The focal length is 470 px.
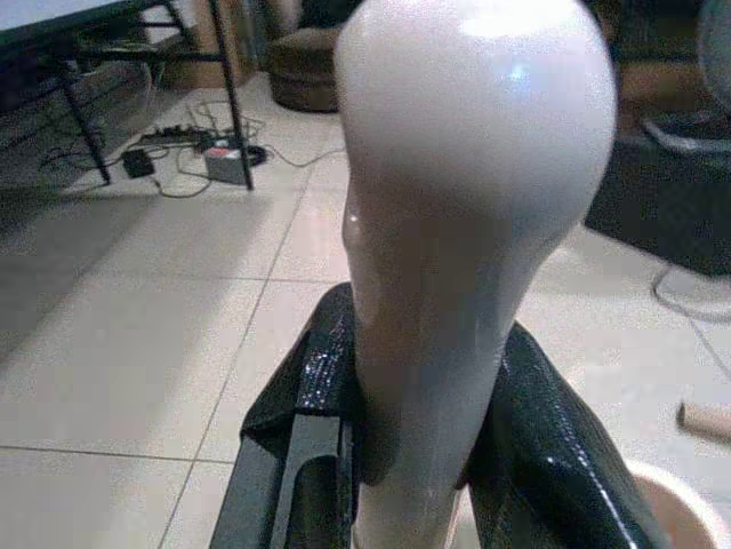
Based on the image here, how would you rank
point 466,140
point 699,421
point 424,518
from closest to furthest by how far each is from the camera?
point 466,140
point 424,518
point 699,421

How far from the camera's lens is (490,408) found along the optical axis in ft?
0.214

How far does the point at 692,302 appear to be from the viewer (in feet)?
3.674

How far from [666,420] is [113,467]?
3.331 feet

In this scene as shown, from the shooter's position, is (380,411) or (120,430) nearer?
(380,411)

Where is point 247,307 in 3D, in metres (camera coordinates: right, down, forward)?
(-0.300, 0.075, 1.133)

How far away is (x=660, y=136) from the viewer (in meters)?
1.149

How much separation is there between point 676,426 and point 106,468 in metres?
1.040

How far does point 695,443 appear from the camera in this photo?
2.736ft

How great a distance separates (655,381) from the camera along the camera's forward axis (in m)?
0.935

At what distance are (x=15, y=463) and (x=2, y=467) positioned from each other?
0.062ft

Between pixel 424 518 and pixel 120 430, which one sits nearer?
pixel 424 518

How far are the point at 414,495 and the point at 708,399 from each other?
1.076 metres

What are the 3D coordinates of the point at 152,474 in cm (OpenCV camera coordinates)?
(-38.2, 34.6, 81.2)

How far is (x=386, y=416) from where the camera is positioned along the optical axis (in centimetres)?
6.3

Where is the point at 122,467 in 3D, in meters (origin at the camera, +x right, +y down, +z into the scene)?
(-0.440, 0.339, 0.822)

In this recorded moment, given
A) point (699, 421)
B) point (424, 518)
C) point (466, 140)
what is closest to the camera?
point (466, 140)

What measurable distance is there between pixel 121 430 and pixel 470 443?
976 millimetres

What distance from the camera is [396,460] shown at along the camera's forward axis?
0.220 feet

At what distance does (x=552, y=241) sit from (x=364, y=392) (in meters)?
0.036

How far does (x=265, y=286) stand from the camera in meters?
1.196

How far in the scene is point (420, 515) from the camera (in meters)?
0.080
